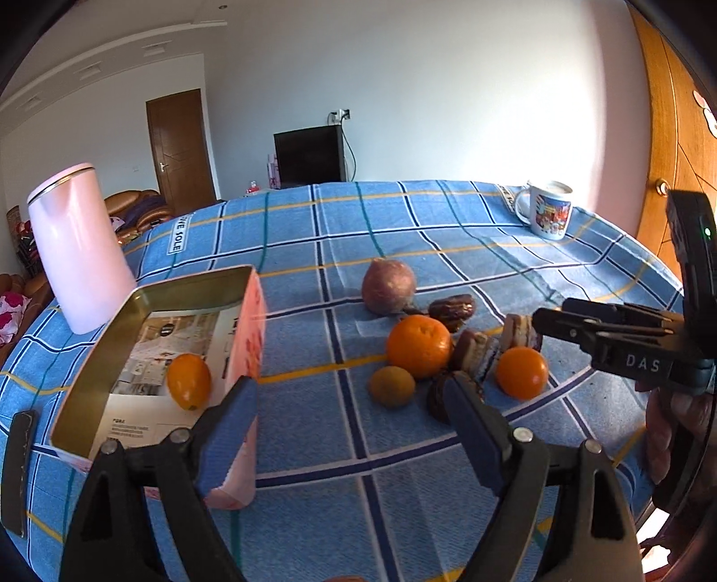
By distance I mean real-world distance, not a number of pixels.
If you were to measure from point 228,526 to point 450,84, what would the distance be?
5.063 ft

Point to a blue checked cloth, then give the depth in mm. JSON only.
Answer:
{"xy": [403, 223], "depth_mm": 408}

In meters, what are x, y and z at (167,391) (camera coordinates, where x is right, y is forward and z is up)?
(-0.147, 0.177, -0.068)

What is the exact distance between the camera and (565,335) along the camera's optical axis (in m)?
0.133

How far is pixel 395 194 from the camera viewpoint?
43.2cm

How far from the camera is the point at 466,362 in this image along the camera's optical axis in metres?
0.165

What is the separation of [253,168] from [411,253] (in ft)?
9.713

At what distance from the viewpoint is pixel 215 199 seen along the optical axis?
3797 millimetres

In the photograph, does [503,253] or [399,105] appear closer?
[503,253]

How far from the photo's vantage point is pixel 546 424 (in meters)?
0.137

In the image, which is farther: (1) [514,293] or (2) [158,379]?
(1) [514,293]

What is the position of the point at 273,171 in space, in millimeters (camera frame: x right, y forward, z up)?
(-676, 2123, 1182)

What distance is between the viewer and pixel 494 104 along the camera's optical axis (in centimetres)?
85.4

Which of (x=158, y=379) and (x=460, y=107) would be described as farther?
(x=460, y=107)

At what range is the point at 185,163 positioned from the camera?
3164 mm

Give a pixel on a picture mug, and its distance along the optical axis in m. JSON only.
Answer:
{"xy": [549, 214], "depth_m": 0.364}

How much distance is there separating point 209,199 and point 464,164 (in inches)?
155.74

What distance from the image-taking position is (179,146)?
295.2 centimetres

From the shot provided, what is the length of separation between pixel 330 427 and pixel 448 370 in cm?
8.6

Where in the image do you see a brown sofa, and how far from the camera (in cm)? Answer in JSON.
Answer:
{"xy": [134, 210], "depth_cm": 241.3}

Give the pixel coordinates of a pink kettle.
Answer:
(80,250)

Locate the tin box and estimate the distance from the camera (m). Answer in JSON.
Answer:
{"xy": [251, 323], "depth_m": 0.196}

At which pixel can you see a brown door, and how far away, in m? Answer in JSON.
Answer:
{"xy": [181, 148], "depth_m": 2.996}
